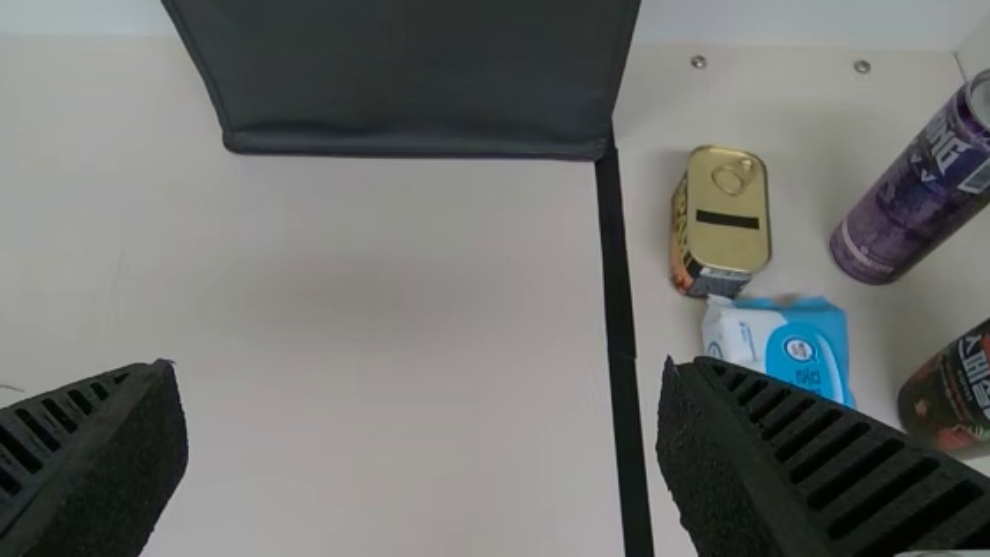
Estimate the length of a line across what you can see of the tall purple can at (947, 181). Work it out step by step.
Physical span ≈ 5.4 cm
Edges: (911, 145), (976, 210)
Apparent span = sqrt((976 - 911)^2 + (210 - 145)^2) = 92 px
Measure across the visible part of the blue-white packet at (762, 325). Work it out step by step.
Physical span ≈ 9.0 cm
Edges: (708, 305), (848, 357)
Apparent span = sqrt((848 - 708)^2 + (357 - 305)^2) = 149 px
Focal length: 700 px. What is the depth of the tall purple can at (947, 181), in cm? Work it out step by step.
Distance from the camera = focal length * physical span / apparent span = 700 * 5.4 / 92 = 41.1 cm
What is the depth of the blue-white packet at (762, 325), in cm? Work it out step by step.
Distance from the camera = focal length * physical span / apparent span = 700 * 9.0 / 149 = 42.3 cm
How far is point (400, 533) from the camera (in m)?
0.423
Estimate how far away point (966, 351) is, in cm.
39.6
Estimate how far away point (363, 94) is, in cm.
49.8
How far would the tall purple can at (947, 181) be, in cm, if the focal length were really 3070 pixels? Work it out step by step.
Distance from the camera = focal length * physical span / apparent span = 3070 * 5.4 / 92 = 180.2 cm
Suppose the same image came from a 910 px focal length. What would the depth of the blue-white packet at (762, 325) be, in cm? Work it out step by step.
Distance from the camera = focal length * physical span / apparent span = 910 * 9.0 / 149 = 55.0 cm
